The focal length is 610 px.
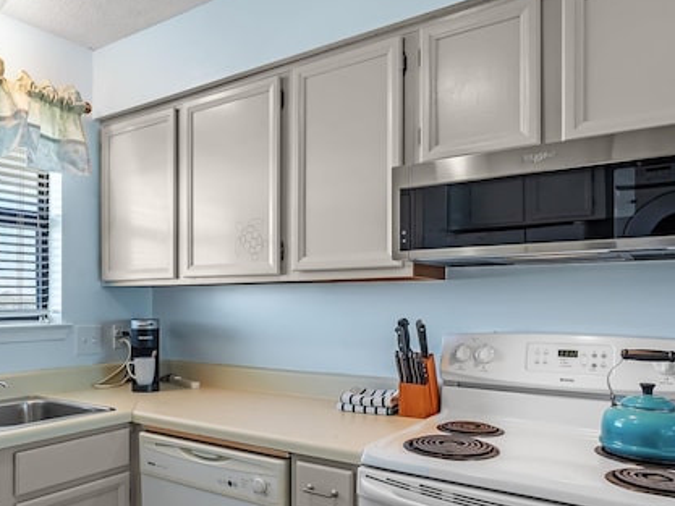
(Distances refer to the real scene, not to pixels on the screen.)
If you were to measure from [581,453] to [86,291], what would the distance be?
2072mm

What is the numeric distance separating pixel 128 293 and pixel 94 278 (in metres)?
0.20

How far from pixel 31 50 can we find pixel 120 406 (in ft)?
5.03

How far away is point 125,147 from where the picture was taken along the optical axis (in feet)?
8.62

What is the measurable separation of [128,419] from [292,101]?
1.26 metres

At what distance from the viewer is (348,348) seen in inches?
91.8

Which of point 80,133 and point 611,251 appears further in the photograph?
point 80,133

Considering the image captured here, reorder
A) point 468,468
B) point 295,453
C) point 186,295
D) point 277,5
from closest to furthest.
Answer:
point 468,468 → point 295,453 → point 277,5 → point 186,295

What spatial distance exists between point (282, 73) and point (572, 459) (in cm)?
152

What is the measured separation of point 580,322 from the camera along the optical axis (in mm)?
1929

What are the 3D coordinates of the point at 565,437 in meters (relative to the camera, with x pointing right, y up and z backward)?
(0.62, -0.51, -1.74)

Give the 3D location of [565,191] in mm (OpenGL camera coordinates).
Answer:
(571, 154, -1616)

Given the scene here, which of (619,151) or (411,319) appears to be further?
(411,319)

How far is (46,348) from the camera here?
96.6 inches

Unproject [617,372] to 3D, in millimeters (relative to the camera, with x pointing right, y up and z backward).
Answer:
(776, -337, -1788)

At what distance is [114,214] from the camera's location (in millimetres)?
2670

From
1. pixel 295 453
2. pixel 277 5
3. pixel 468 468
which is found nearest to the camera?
pixel 468 468

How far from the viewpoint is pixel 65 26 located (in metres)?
2.49

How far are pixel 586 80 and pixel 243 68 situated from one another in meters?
1.17

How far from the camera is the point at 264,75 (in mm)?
2226

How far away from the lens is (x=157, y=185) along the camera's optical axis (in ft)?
8.20

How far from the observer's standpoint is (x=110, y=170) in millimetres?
2689

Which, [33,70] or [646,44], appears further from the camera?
[33,70]
